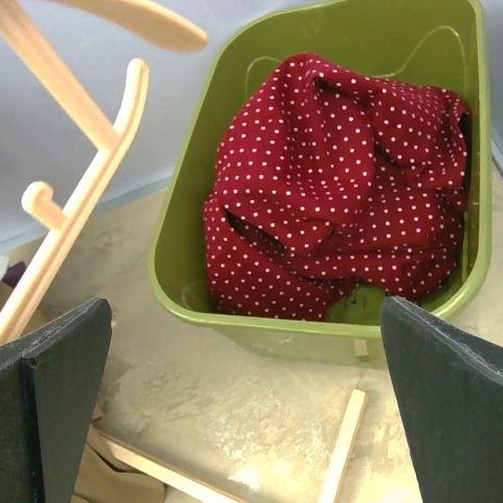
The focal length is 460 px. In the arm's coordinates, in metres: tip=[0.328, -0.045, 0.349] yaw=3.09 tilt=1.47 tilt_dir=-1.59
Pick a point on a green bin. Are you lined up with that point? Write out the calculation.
Green bin: at (179, 246)
Where the gripper would land, going straight down: (383, 461)
Gap right in the image ≈ -0.146 m
Gap up in the image ≈ 0.181 m
Image right, in the arm's axes = (cos(yaw), sin(yaw)) = (cos(3.09), sin(3.09)) = (-0.999, 0.052)
Image up, in the arm's axes = (-sin(yaw), cos(yaw)) = (-0.052, -0.999)
Move = gap right × image right + gap up × image up = -0.146 × (-0.999, 0.052) + 0.181 × (-0.052, -0.999) = (0.136, -0.188) m
Target = tip + move = (0.328, -0.045) + (0.136, -0.188) = (0.464, -0.233) m
Length of the move = √(0.136² + (-0.188)²) = 0.232 m
Lined up (within 0.02 m)? 0.232 ≥ 0.02, so no
